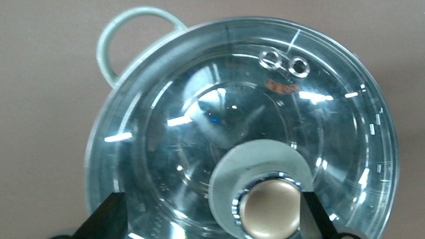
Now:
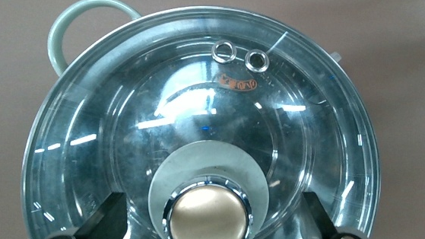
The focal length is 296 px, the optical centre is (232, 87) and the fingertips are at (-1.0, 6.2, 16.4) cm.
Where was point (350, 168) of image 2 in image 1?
[370, 157]
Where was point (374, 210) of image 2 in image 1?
[393, 195]
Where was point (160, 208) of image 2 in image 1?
[226, 202]
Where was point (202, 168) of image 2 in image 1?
[257, 164]
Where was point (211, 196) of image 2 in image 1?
[275, 187]
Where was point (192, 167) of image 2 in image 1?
[249, 164]
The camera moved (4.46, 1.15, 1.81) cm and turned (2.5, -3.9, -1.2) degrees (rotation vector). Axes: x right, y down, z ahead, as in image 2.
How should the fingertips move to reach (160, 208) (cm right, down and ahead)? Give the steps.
Same point in image 1: (226, 202)
Lens distortion: small
With the camera's turn undone = (226, 202) rotated by (-2.5, 3.9, 1.2) degrees = (244, 217)
Parallax in x = 244 - 160 = 84 px
Pixels from centre = 244 - 232 = 12 px
Depth = (focal length * move right - pixels from centre * move ahead) / parallax = (296 * 4.46 - 12 * 1.81) / 84 = (1320.16 - 21.72) / 84 = 1298.44 / 84 = 15.5 cm
Right of the camera = (x - centre x) * depth / focal length = (160 - 232) * 15.5 / 296 = -3.8 cm
Down from the camera = (y - centre y) * depth / focal length = (208 - 87) * 15.5 / 296 = 6.3 cm
Offset = (right, down, depth) - fingertips = (-3.8, 6.3, 15.5) - (-1.0, 6.2, 16.4) = (-2.8, 0.1, -0.9) cm
Between the fingers? maybe
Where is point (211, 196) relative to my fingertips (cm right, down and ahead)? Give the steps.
Same point in image 1: (275, 187)
Lens distortion: small
With the camera's turn undone = (275, 187) rotated by (-2.5, 3.9, 1.2) degrees = (294, 204)
Parallax in x = 294 - 211 = 83 px
Pixels from centre = 294 - 232 = 62 px
Depth = (focal length * move right - pixels from centre * move ahead) / parallax = (296 * 4.46 - 62 * 1.81) / 83 = (1320.16 - 112.22) / 83 = 1207.94 / 83 = 14.6 cm
Right of the camera = (x - centre x) * depth / focal length = (211 - 232) * 14.6 / 296 = -1.0 cm
Down from the camera = (y - centre y) * depth / focal length = (196 - 87) * 14.6 / 296 = 5.4 cm
Offset = (right, down, depth) - fingertips = (-1.0, 5.4, 14.6) - (-1.0, 6.2, 16.4) = (0.0, -0.8, -1.8) cm
Between the fingers? yes
